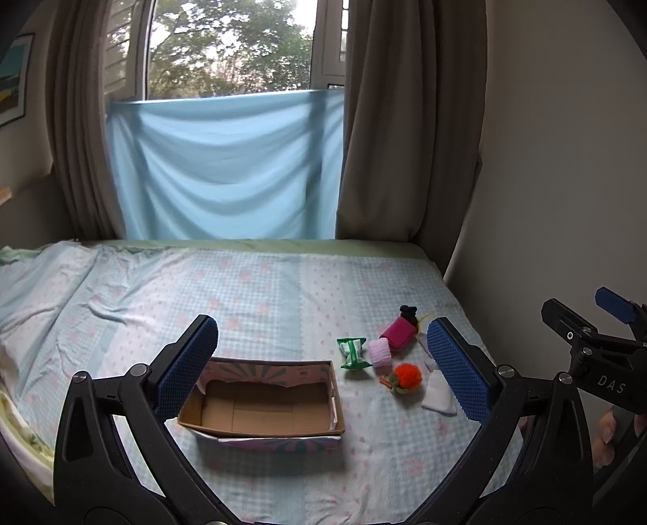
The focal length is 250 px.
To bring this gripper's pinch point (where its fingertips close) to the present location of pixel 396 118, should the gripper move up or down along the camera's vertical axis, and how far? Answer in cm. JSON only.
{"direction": "up", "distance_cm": 49.9}

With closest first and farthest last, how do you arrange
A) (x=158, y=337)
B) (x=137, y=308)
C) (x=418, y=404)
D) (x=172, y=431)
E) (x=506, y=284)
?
(x=172, y=431), (x=418, y=404), (x=158, y=337), (x=137, y=308), (x=506, y=284)

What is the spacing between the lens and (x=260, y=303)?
29.20 inches

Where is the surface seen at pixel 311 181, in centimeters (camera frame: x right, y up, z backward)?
(-6.3, 30.9, -116.0)

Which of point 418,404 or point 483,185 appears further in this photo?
point 483,185

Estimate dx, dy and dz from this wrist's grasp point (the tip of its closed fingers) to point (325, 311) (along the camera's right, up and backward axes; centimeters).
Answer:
(0.4, -16.1, -60.3)

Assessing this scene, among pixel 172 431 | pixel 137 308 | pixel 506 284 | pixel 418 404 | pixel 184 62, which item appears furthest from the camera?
pixel 184 62

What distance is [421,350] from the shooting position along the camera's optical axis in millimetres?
617

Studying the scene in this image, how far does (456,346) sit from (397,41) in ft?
3.153

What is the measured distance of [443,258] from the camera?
1.097 metres

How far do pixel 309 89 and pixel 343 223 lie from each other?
24.63 inches

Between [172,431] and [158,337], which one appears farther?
[158,337]

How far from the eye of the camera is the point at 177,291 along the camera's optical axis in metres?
0.741

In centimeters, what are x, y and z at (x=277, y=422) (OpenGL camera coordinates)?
(-10.3, -38.3, -43.7)

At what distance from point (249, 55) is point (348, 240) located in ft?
3.165

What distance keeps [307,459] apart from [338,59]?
1.342 m

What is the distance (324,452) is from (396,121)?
1004 mm

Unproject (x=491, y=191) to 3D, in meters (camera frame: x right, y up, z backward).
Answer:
(0.646, 0.215, -0.787)

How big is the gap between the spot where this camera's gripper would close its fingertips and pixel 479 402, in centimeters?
9.0

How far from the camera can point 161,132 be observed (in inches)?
36.38

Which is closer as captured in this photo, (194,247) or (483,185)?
(483,185)

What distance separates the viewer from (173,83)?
831 millimetres

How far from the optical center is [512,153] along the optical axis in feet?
2.103

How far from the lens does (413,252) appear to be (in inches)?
40.71

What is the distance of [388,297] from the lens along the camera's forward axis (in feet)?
2.601

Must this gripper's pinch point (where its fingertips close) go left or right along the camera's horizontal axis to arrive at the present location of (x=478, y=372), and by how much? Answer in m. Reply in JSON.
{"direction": "right", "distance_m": 0.055}

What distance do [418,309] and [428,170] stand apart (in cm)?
55.4
